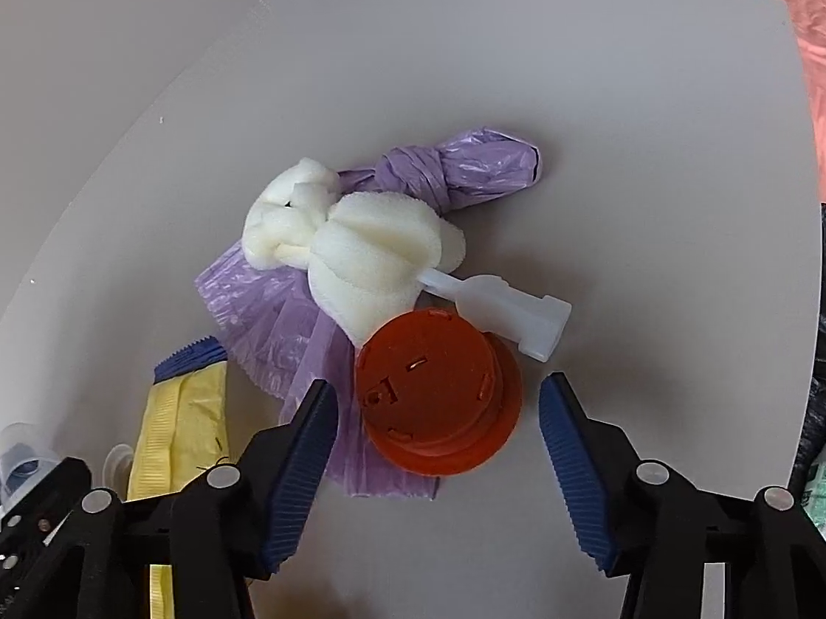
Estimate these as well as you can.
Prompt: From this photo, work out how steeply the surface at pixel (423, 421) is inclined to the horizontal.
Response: 3°

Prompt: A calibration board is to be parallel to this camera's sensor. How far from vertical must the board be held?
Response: 58°

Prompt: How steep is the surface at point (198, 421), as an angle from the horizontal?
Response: 22°

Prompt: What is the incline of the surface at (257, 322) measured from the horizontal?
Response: 18°

